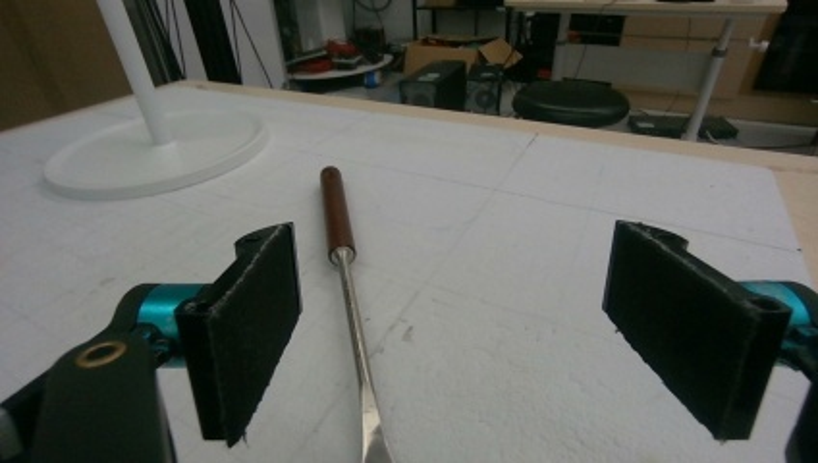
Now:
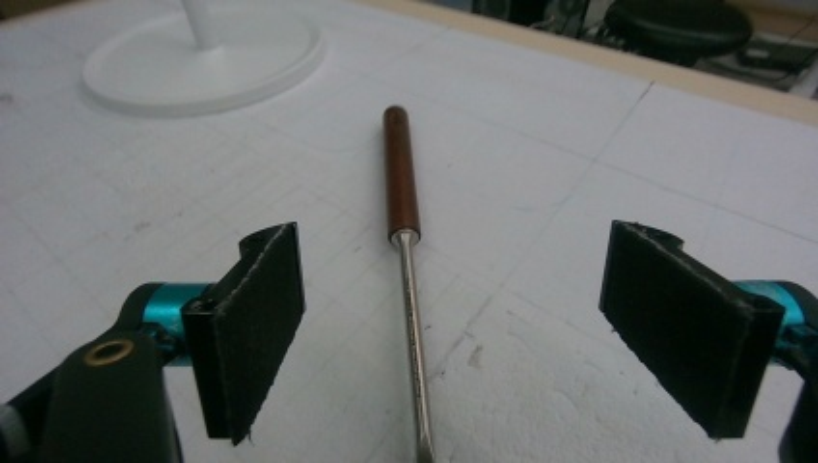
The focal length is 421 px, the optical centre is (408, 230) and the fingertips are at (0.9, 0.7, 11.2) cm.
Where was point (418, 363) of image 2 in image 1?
[360, 346]
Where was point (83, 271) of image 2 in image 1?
[51, 322]
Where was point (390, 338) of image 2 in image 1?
[336, 331]
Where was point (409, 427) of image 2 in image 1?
[355, 391]
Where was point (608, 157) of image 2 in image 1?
[506, 186]
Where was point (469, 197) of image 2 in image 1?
[396, 225]
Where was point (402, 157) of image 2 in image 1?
[337, 200]
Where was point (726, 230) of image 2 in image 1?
[601, 225]
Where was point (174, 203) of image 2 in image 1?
[136, 260]
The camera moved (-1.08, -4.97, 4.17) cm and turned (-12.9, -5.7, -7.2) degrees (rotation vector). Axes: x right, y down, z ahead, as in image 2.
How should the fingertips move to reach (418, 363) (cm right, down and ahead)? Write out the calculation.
Match in image 1: (360, 346)
Lens distortion: small
Without the rotation = (360, 346) rotated by (12.9, 5.7, 7.2) degrees = (395, 244)
Disparity in y = 244 - 363 = -119 px
Pixels from centre = 244 - 230 = 14 px
Depth = (focal length * move down - pixels from centre * move ahead) / disparity = (421 * (-4.97) - 14 * 4.17) / (-119) = (-2092.37 - 58.38) / (-119) = -2150.75 / (-119) = 18.1 cm
Right of the camera = (x - centre x) * depth / focal length = (418 - 408) * 18.1 / 421 = 0.4 cm
Down from the camera = (y - centre y) * depth / focal length = (363 - 230) * 18.1 / 421 = 5.7 cm
Offset = (right, down, depth) - fingertips = (0.4, 5.7, 18.1) - (0.9, 0.7, 11.2) = (-0.5, 5.0, 6.9) cm
Would the fingertips close on that exact spot? no
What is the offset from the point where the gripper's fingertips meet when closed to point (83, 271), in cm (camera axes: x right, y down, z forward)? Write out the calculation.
Match in image 1: (51, 322)
Lens distortion: small
Without the rotation = (51, 322) rotated by (12.9, 5.7, 7.2) degrees = (119, 184)
Disparity in y = 184 - 271 = -87 px
Pixels from centre = 184 - 230 = -46 px
Depth = (focal length * move down - pixels from centre * move ahead) / disparity = (421 * (-4.97) - (-46) * 4.17) / (-87) = (-2092.37 - (-191.82)) / (-87) = -1900.55 / (-87) = 21.8 cm
Right of the camera: about -17.0 cm
Down from the camera: about 2.1 cm
Offset = (right, down, depth) - fingertips = (-17.0, 2.1, 21.8) - (0.9, 0.7, 11.2) = (-17.9, 1.4, 10.6) cm
Would the fingertips close on that exact spot? no
